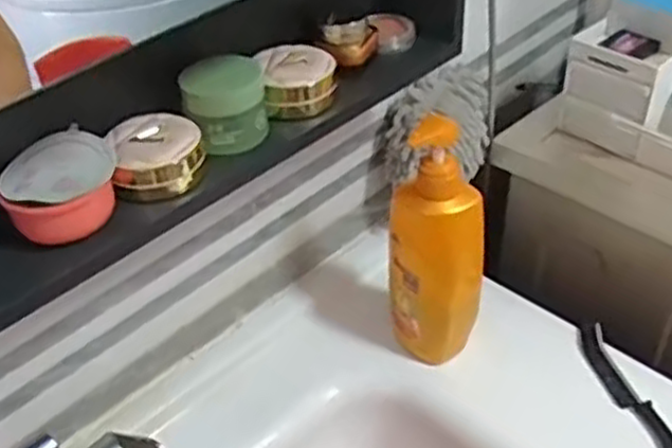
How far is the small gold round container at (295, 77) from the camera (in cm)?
63.5
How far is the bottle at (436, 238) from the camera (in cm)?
73.1
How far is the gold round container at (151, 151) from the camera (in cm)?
57.1
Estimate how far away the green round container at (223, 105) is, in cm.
58.6
